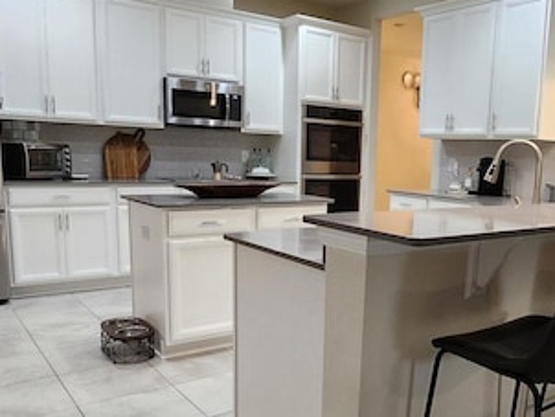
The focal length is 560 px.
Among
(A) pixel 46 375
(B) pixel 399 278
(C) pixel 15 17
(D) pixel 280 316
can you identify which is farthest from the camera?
(C) pixel 15 17

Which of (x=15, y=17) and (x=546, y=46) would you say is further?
(x=15, y=17)

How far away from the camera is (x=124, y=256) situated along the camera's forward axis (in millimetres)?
5078

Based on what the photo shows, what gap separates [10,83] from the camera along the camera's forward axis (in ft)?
16.0

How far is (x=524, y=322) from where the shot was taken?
1646 mm

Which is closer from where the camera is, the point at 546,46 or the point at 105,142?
the point at 546,46

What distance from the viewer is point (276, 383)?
6.38 feet

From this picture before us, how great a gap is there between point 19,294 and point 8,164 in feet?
3.37

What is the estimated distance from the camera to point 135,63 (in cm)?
528

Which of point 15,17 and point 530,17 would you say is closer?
point 530,17

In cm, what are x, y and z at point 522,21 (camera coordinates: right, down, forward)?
(185, -141, 410)

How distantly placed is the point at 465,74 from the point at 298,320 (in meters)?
3.55

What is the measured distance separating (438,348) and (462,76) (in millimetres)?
3666

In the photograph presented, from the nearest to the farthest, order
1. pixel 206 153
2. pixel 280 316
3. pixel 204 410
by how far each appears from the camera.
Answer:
pixel 280 316 → pixel 204 410 → pixel 206 153

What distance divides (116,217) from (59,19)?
1.61 meters

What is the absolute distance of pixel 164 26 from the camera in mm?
5376

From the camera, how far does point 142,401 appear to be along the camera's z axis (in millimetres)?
2867

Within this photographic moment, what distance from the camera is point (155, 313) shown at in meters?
3.50

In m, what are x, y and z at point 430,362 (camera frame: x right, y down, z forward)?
(0.47, 0.47, 1.64)

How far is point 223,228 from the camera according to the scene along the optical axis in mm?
3463

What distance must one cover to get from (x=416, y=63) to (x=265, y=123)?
120 inches

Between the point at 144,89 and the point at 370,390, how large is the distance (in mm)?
4353

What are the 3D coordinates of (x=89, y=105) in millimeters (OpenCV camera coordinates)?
(-1500, -827, 5159)
